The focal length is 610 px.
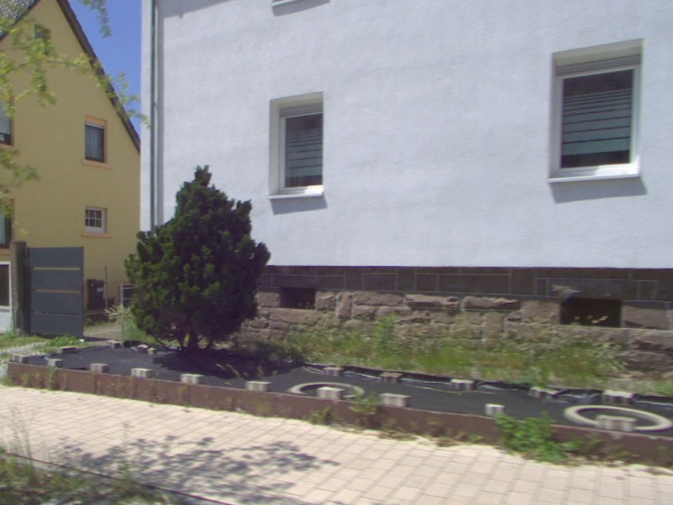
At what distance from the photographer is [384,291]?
8.65 meters

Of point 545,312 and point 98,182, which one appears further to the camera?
point 98,182

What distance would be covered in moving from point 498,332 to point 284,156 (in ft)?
13.0

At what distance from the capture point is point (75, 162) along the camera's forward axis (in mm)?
18335

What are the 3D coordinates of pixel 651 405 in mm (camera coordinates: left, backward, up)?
(-2959, -6388, -1425)

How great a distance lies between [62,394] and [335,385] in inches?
128

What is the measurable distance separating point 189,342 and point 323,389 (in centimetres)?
239

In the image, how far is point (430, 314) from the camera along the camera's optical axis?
8.35 metres

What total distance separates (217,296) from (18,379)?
292 cm

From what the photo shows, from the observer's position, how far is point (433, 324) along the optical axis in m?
8.35

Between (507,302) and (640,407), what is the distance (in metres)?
1.98

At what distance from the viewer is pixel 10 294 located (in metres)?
12.1

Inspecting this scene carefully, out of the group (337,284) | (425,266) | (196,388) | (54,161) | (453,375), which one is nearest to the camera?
(196,388)

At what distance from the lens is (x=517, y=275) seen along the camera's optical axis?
798 cm

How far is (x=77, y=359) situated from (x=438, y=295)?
508 cm

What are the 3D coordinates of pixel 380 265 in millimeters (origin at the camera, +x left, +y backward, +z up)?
(-573, -8577, -170)

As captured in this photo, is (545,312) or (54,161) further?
(54,161)

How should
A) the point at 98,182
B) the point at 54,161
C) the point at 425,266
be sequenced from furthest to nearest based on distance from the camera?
the point at 98,182
the point at 54,161
the point at 425,266

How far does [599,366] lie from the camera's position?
729 centimetres

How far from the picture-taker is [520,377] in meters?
7.25

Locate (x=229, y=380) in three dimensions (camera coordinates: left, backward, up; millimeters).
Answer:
(1282, -7159, -1474)

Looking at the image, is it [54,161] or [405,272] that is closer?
[405,272]

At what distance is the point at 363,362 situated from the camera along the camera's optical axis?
7814mm
